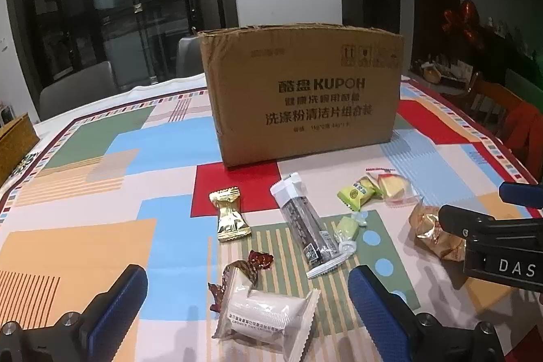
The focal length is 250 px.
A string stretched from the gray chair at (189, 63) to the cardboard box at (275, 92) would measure 775 millimeters.
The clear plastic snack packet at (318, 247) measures 25 millimeters across.
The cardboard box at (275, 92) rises 150 millimeters from the work surface.
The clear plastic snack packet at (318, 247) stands 17 millimeters high.
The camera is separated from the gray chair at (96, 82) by 707 millimeters.
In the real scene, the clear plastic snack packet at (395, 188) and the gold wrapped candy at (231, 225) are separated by 172 millimeters, point to point.
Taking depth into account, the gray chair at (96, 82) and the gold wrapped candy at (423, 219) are 966 millimeters apart.
